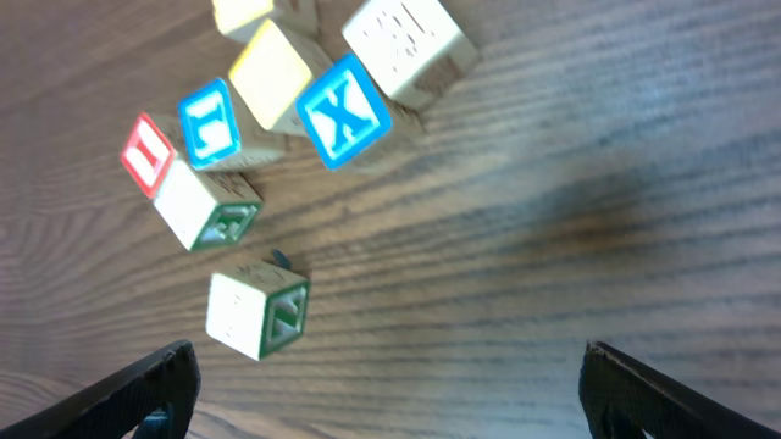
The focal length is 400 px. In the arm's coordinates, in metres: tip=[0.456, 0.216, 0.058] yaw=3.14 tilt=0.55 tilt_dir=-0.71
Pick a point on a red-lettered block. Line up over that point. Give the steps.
Red-lettered block: at (150, 153)
Where the gripper would land: (458, 293)
Gap right in the picture: about -0.139 m
Gap up in the picture: about 0.058 m
Picture right, in the arm's axes = (cos(yaw), sin(yaw)) = (cos(3.14), sin(3.14)) = (-1.000, 0.002)
Picture up, in the arm's axes = (-sin(yaw), cos(yaw)) = (-0.002, -1.000)
Move = gap right * picture right + gap up * picture up = -0.139 * (-1.000, 0.002) + 0.058 * (-0.002, -1.000) = (0.139, -0.058) m
Goal = tip + move = (0.456, 0.216) + (0.139, -0.058) = (0.595, 0.158) m
Length of the move = sqrt(0.139^2 + (-0.058)^2) = 0.151 m
Lined up to begin with (within 0.02 m)? 0.151 >= 0.02, so no
